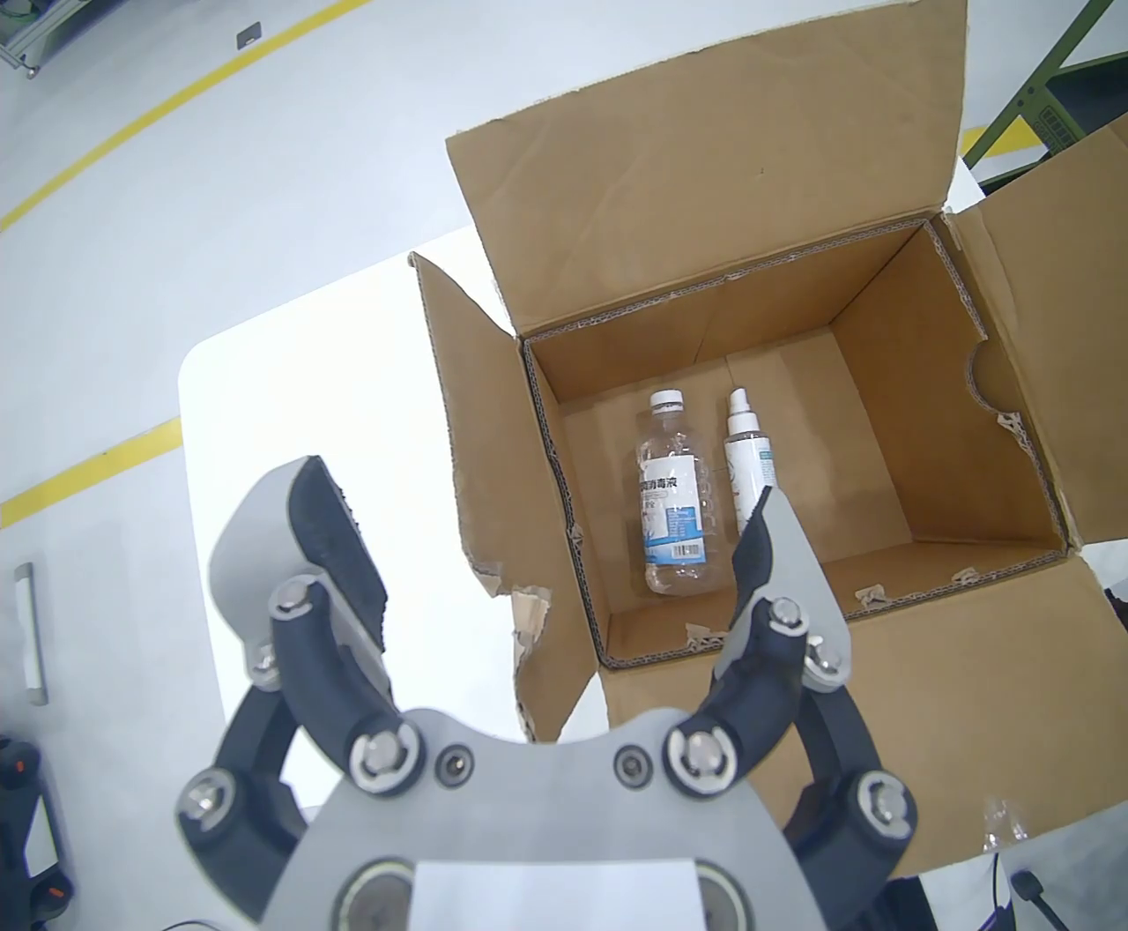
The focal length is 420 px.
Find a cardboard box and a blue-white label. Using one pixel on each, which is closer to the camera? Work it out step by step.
Cardboard box: pixel (718, 218), depth ≈ 26.2 cm
Blue-white label: pixel (671, 505), depth ≈ 35.8 cm
Compare the depths: 26.2 < 35.8
Closer to the camera: cardboard box
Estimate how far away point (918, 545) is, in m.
0.355
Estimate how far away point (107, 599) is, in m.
1.223
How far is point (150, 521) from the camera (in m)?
1.236
